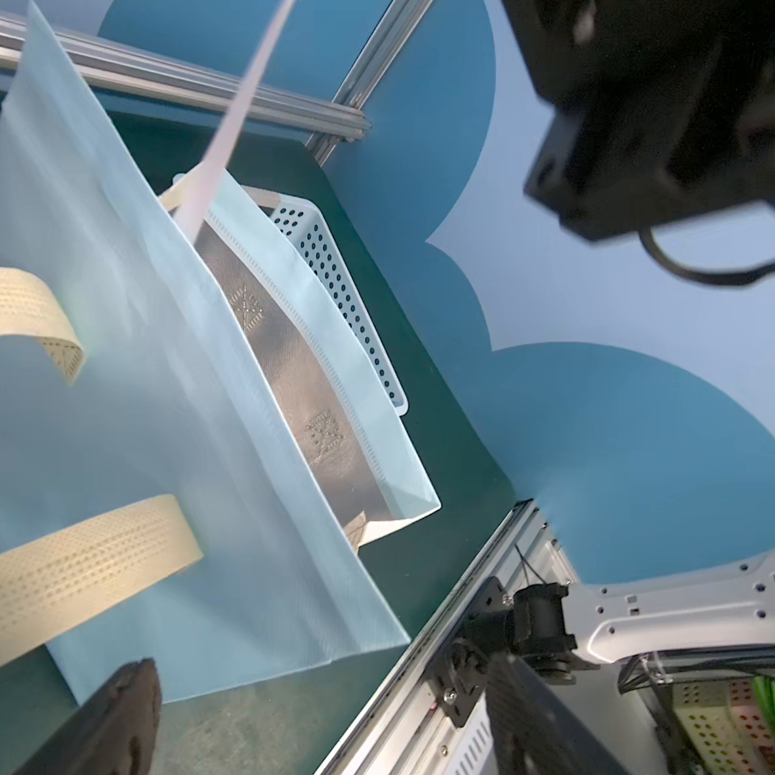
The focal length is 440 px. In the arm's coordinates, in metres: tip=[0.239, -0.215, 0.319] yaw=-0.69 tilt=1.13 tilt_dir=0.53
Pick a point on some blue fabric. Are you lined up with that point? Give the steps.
Blue fabric: pixel (167, 419)
Spot straight below the gripper: (77, 687)
Gap right in the picture ≈ -0.034 m (measured in the arm's xy plane; from this camera angle, the point appears right of the landing spot)
Gap up in the picture ≈ 0.064 m
Picture right, in the arm's axes = (cos(yaw), sin(yaw)) = (cos(-0.69), sin(-0.69)) = (0.771, -0.637)
Picture up, in the arm's axes = (-sin(yaw), cos(yaw)) = (0.637, 0.771)
Move = gap right × picture right + gap up × picture up = -0.034 × (0.771, -0.637) + 0.064 × (0.637, 0.771) = (0.015, 0.071) m
Target = tip + move = (0.239, -0.215) + (0.015, 0.071) = (0.254, -0.144) m
Distance to move = √(0.015² + 0.071²) = 0.073 m
Lined up (within 0.02 m)? 0.073 ≥ 0.02, so no
